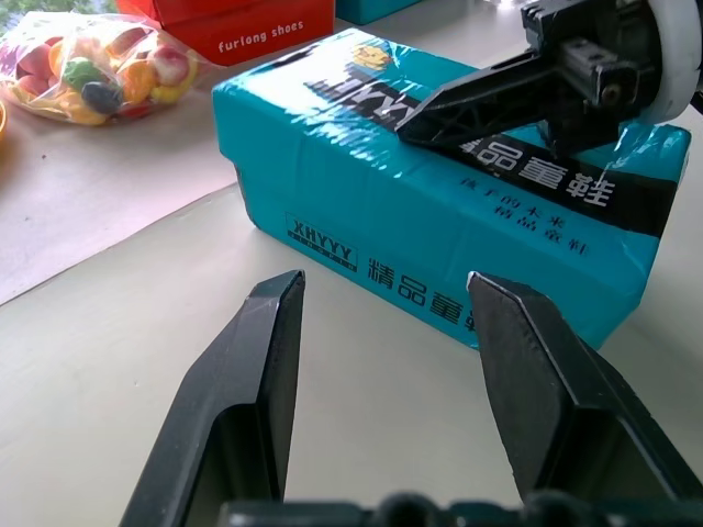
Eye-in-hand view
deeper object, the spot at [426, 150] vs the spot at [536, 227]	spot at [426, 150]
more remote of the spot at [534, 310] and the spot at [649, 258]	spot at [649, 258]
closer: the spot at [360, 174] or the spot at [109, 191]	spot at [360, 174]
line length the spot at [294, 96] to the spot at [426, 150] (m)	0.08
